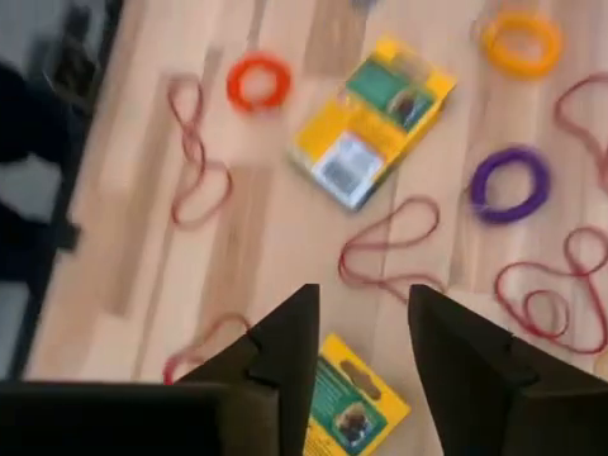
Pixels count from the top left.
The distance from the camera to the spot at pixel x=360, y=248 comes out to two hundred ninety-two millimetres.
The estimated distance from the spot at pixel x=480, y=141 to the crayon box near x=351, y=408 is two hundred two millimetres.
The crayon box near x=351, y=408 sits two hundred sixty-four millimetres from the camera.
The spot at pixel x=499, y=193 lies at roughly two hundred seventy-four millimetres from the camera.
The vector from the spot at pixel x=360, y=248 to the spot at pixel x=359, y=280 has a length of twenty-three millimetres.
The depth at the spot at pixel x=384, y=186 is two hundred ninety-six millimetres.
